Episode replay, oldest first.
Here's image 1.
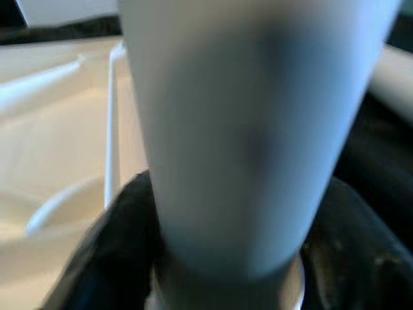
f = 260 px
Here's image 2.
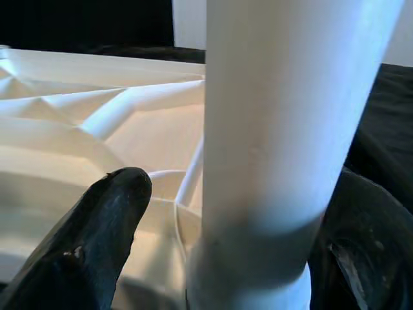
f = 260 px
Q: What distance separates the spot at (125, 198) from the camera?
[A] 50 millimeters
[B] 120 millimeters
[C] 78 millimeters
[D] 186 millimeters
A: [C] 78 millimeters
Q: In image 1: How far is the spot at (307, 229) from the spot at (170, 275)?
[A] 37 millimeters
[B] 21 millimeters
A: [A] 37 millimeters
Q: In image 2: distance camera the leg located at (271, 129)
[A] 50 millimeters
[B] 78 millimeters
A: [A] 50 millimeters
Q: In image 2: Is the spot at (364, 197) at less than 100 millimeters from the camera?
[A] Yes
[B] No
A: [A] Yes
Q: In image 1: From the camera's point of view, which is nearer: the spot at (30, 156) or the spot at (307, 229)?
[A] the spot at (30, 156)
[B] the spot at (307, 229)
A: [B] the spot at (307, 229)
